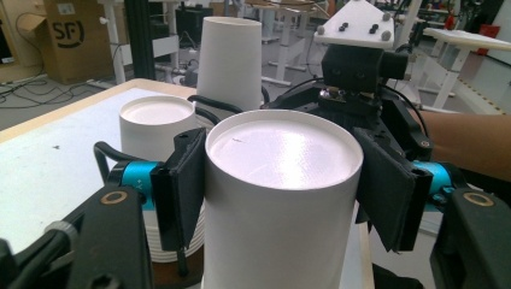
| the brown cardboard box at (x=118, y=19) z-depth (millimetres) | 2002 |
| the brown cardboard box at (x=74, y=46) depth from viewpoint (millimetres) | 2144 |
